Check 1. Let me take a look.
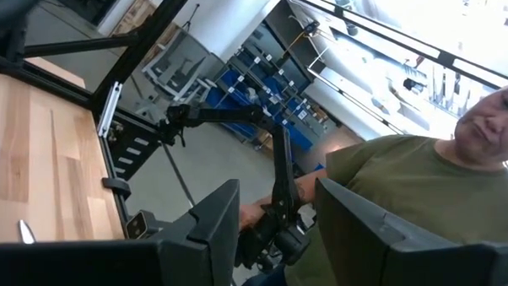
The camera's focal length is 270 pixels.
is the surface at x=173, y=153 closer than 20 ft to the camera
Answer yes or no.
yes
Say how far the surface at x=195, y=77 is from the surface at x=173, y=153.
3.3 ft
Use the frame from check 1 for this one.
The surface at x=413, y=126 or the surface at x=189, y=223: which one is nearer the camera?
the surface at x=189, y=223
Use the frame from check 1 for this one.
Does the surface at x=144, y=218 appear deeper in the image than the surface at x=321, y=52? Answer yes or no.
no
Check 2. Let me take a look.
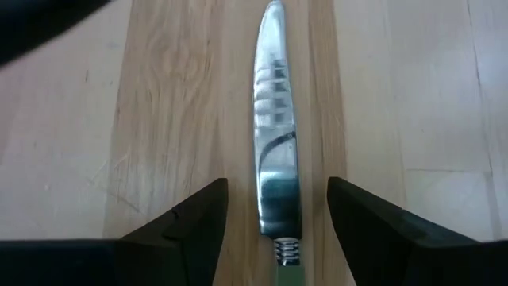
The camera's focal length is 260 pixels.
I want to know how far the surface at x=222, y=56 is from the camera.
0.4 ft
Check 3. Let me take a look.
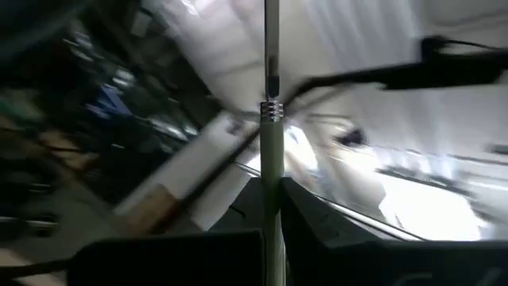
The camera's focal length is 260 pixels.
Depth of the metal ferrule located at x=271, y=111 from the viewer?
0.3 ft
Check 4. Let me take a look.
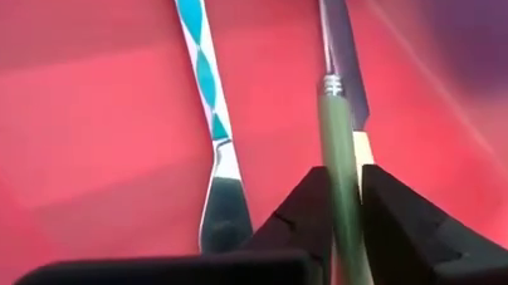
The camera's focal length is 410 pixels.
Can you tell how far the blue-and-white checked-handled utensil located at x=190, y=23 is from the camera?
0.5 ft
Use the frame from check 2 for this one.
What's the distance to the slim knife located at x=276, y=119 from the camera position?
0.4 ft
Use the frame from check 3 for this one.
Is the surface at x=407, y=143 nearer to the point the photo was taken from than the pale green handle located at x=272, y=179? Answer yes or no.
no
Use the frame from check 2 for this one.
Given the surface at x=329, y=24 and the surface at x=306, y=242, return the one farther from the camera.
the surface at x=329, y=24
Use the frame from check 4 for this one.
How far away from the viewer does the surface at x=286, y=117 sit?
0.5 ft
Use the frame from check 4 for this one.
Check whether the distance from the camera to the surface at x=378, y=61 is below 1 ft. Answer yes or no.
yes
